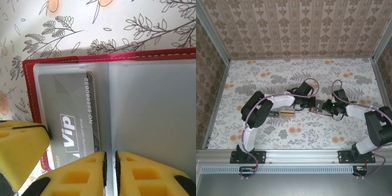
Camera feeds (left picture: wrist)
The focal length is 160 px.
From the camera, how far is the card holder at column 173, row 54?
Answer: It's about 2.7 in away.
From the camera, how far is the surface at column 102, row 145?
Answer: It's about 3.9 in away.
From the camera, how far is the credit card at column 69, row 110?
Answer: It's about 4.2 in away.
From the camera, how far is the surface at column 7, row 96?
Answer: It's about 7.5 in away.
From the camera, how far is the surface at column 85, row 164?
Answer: It's about 2.9 in away.
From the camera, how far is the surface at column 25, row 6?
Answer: It's about 5.5 in away.
